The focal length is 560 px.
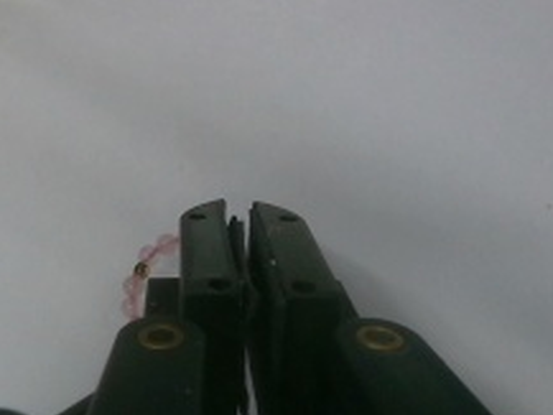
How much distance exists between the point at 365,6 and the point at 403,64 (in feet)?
0.075

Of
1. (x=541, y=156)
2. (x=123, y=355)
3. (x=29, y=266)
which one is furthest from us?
(x=541, y=156)

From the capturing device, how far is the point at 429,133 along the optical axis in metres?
0.152

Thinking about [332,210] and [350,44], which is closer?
[332,210]

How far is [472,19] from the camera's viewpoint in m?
0.168

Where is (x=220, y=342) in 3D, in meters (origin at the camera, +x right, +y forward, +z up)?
(-0.008, 0.079, -0.019)

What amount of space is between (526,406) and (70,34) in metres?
0.151

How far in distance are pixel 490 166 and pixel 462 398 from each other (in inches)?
3.77

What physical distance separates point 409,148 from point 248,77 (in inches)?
1.84

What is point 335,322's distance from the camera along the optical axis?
77mm

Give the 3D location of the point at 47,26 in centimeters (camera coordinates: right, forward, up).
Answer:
(-6.9, 16.0, 5.5)

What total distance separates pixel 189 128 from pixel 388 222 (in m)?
0.056

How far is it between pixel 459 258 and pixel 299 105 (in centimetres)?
5.6

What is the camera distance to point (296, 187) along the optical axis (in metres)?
0.143

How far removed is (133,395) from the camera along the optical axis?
0.059 metres

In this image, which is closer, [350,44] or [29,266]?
[29,266]

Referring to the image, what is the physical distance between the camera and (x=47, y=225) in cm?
13.4

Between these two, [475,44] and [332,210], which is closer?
[332,210]

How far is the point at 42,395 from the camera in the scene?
0.117 metres

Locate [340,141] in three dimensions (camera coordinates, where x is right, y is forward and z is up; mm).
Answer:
(16, 149, 17)

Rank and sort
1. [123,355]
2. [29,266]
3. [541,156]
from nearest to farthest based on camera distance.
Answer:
[123,355], [29,266], [541,156]

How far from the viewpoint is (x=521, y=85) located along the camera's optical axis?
160 millimetres

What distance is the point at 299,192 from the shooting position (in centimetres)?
14.2
